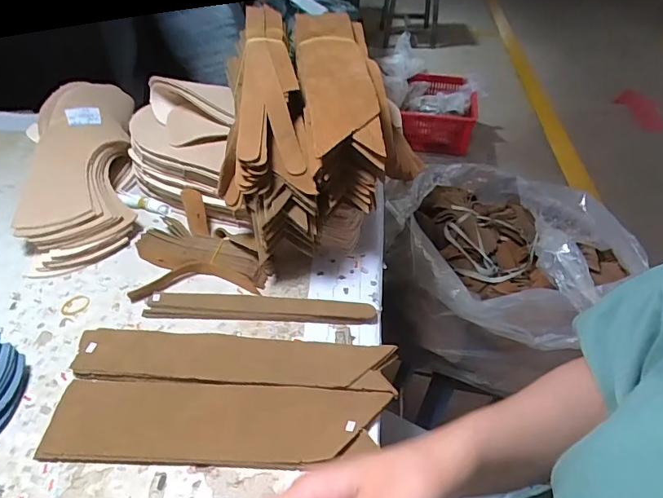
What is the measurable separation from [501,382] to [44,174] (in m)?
0.621

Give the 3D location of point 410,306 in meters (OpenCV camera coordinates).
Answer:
(0.111, 0.080, 0.647)

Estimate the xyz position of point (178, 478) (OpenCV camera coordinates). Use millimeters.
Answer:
(-103, 154, 311)

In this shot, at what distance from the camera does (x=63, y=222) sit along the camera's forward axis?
1.406ft

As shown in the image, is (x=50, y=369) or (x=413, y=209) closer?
(x=50, y=369)

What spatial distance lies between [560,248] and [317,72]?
35.6cm

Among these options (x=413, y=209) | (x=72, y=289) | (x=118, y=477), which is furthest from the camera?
(x=413, y=209)

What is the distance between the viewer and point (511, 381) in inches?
25.89

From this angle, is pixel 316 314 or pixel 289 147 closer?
pixel 289 147

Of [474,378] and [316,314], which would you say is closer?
[316,314]

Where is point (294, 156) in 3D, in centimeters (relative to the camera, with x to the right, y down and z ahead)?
(-2.8, -7.1, 35.4)

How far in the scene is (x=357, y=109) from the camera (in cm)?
35.9

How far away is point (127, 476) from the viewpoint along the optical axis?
0.312 meters

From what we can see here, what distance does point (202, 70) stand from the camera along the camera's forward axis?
7.802 ft

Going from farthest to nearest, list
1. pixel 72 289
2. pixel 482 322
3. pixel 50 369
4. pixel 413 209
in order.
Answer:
pixel 413 209
pixel 482 322
pixel 72 289
pixel 50 369

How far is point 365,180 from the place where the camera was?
375 mm

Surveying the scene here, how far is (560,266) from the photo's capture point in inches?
21.49

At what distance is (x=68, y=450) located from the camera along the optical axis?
0.317m

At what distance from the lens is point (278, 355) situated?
363 millimetres

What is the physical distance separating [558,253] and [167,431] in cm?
45.8

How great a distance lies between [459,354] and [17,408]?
50.9cm

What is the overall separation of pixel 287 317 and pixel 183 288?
0.106 meters

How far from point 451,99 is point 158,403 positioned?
6.712 ft
